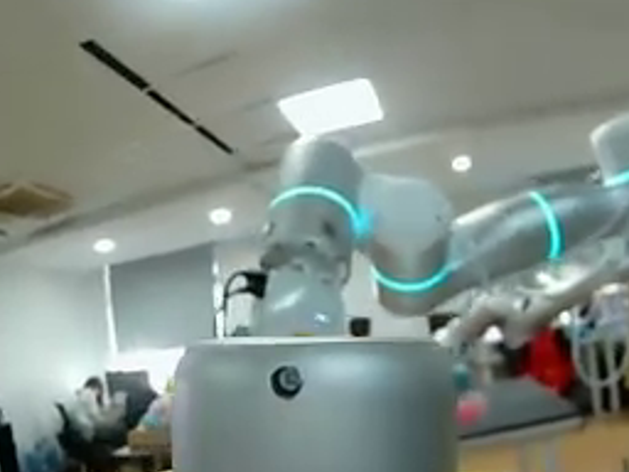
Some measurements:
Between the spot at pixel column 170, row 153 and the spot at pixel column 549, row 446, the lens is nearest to the spot at pixel column 549, row 446.
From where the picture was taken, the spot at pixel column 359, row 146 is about 4.07 m away.
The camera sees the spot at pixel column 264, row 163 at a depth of 4.21 m.
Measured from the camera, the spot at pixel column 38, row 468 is 4.49 m away.
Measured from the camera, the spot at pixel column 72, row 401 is 5.04 m away.
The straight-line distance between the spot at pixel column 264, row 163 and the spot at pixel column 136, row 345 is 2.60 m.
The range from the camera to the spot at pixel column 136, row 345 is 5.35 m.
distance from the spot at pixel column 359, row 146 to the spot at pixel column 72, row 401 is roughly 4.02 m
